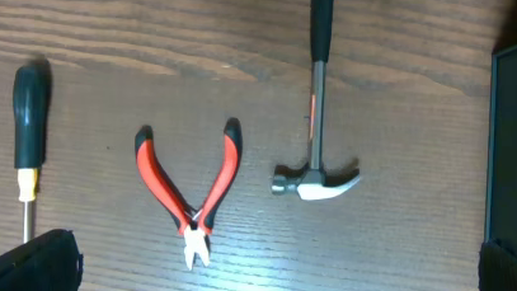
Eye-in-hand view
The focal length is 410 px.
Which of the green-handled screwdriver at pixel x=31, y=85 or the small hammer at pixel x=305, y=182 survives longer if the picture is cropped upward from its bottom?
The green-handled screwdriver
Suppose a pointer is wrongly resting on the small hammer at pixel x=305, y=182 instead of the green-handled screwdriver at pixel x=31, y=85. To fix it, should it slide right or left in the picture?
Left
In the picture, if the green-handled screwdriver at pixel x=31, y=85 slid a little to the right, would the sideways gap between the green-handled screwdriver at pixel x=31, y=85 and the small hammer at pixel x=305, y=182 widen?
No
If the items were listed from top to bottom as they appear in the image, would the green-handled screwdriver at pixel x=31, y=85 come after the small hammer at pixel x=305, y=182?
No
